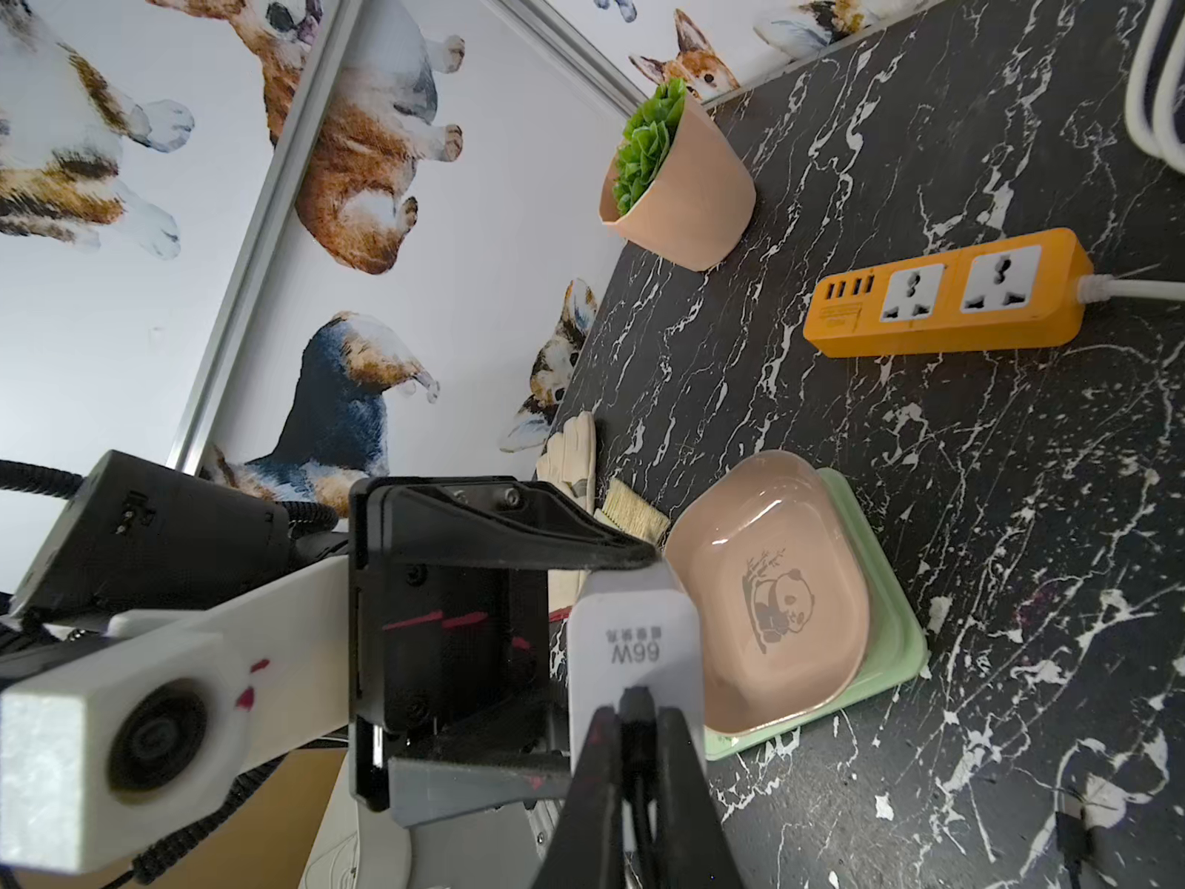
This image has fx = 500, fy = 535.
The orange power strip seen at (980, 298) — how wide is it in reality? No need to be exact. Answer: 6 centimeters
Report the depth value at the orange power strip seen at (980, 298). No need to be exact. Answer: 28 centimeters
